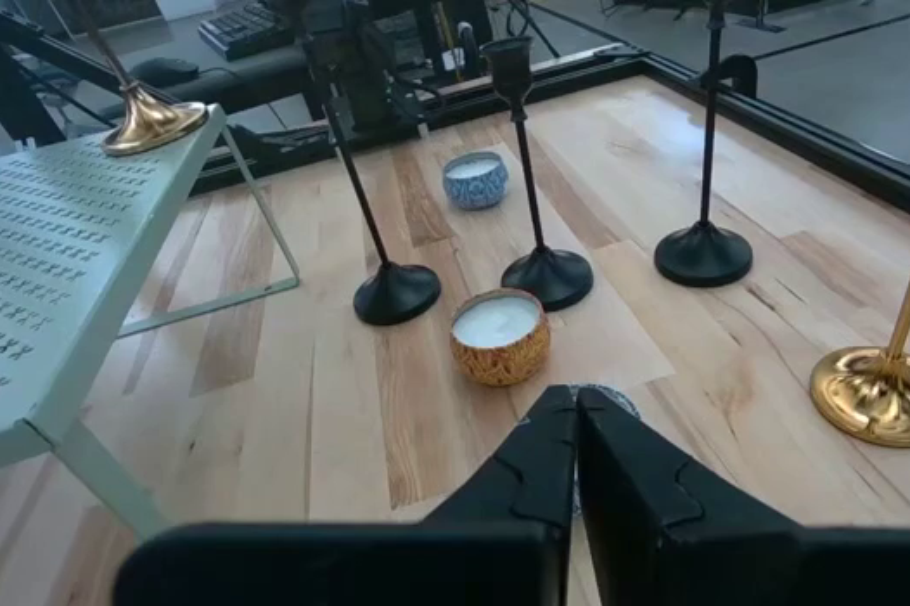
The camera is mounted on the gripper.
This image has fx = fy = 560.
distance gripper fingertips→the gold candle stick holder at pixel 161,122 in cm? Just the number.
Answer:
35.4
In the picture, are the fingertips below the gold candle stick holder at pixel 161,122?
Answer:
yes
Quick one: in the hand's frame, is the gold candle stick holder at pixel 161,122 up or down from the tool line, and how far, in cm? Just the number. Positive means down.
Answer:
-4.7
